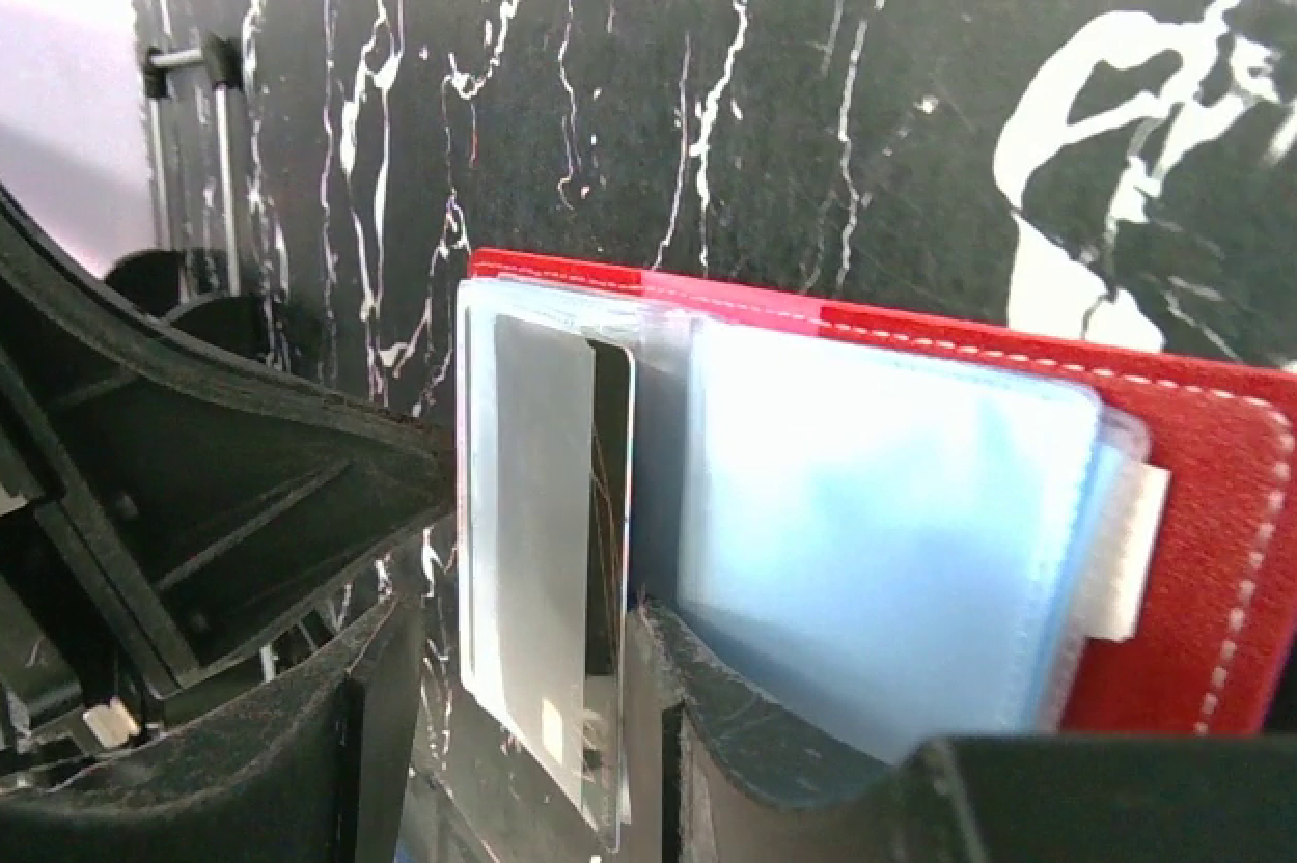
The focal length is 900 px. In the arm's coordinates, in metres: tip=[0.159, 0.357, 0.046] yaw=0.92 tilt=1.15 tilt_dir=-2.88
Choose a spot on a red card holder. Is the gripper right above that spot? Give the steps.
Red card holder: at (1256, 430)
Where the gripper would land: (575, 600)
Offset right in the image ~ 0.086 m
Offset up in the image ~ 0.042 m
Image right, in the arm's axes = (cos(yaw), sin(yaw)) = (cos(0.92), sin(0.92)) = (0.606, 0.796)
Image up, in the arm's axes = (-sin(yaw), cos(yaw)) = (-0.796, 0.606)
Move = offset right * image right + offset up * image up = 0.086 * (0.606, 0.796) + 0.042 * (-0.796, 0.606) = (0.019, 0.094) m
Goal = tip + move = (0.159, 0.357) + (0.019, 0.094) = (0.178, 0.451) m
Length of the move = sqrt(0.019**2 + 0.094**2) = 0.096 m
Lined up (within 0.02 m)? 0.096 >= 0.02, so no
